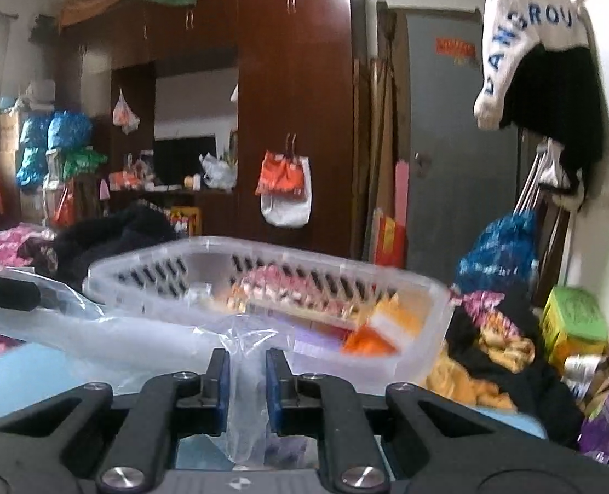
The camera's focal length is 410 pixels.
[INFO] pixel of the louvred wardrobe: Not in view.
